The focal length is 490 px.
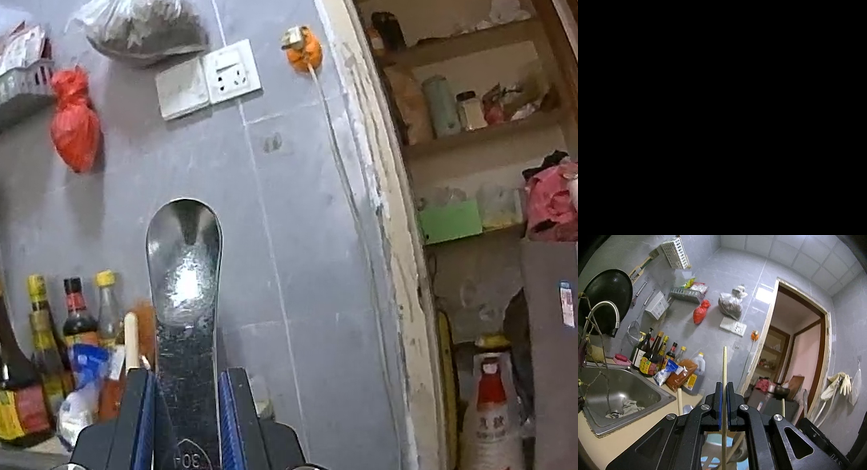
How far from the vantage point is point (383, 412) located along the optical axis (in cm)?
68.2

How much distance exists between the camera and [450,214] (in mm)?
1776

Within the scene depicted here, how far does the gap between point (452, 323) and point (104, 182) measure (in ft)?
4.681

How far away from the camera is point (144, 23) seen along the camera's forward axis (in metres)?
0.681

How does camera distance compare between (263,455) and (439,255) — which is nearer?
(263,455)

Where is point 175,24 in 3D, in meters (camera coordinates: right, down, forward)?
(-0.162, -0.327, 0.698)

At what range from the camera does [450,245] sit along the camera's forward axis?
1.841 meters

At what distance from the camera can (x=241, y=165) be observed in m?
0.737

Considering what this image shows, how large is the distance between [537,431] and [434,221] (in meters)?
0.836

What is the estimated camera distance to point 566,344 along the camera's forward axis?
3.402ft

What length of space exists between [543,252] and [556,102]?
37.66 inches

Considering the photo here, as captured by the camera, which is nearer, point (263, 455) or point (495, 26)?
point (263, 455)

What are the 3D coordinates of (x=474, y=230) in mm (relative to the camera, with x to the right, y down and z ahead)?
(696, -21, 1746)

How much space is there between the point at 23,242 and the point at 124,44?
45.0 centimetres

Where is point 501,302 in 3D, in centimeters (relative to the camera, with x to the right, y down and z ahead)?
(81.4, 23.8, 173.5)

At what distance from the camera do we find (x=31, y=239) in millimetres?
861

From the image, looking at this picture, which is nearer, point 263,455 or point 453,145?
point 263,455

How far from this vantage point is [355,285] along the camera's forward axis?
2.279 ft

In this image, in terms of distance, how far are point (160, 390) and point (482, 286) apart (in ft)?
6.044

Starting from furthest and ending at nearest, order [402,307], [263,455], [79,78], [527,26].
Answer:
[527,26]
[79,78]
[402,307]
[263,455]

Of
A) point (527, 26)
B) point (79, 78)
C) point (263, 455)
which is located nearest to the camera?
point (263, 455)

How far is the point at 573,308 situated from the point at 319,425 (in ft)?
2.218

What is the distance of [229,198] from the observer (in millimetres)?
742
